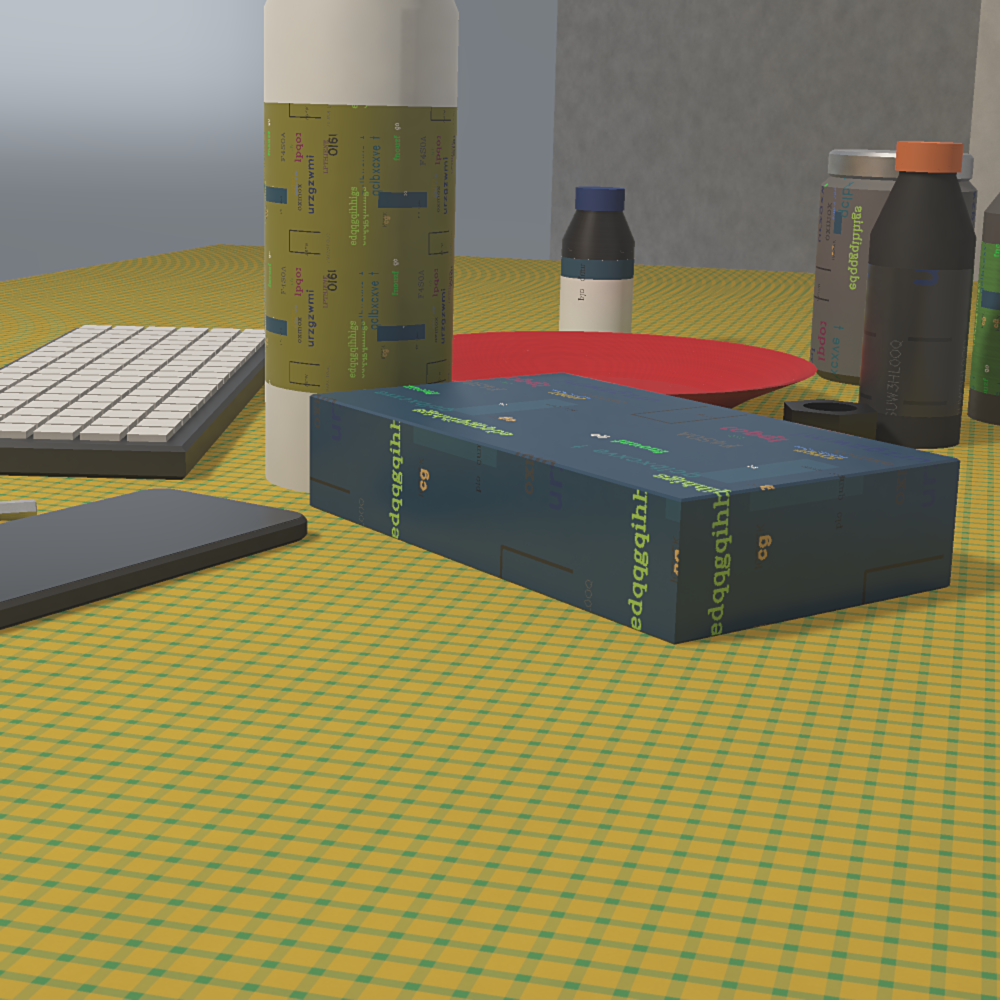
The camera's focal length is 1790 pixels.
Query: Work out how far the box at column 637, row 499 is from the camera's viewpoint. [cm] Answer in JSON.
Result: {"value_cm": 52.4}
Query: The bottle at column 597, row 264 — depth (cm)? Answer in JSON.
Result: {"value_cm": 106.9}
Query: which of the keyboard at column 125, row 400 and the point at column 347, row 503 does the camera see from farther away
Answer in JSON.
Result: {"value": "keyboard at column 125, row 400"}
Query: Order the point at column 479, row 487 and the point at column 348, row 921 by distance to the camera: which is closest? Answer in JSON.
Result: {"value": "point at column 348, row 921"}
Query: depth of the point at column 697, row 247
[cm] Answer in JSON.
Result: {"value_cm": 592.5}
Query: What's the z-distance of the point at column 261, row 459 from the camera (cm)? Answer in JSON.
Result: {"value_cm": 76.7}
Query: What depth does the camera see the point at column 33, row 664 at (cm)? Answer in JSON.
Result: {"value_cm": 48.7}
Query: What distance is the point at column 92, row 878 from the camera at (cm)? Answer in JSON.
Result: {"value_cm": 35.6}
